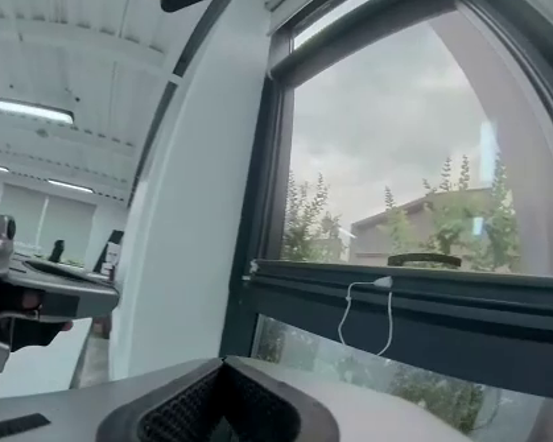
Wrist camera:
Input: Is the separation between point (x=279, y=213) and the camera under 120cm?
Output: Yes
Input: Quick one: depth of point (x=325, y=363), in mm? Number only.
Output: 400
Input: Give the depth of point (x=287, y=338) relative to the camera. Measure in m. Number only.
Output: 0.480
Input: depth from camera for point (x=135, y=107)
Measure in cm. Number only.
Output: 198.3
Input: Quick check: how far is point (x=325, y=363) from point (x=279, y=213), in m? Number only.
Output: 0.415
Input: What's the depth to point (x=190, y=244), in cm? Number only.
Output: 44.5
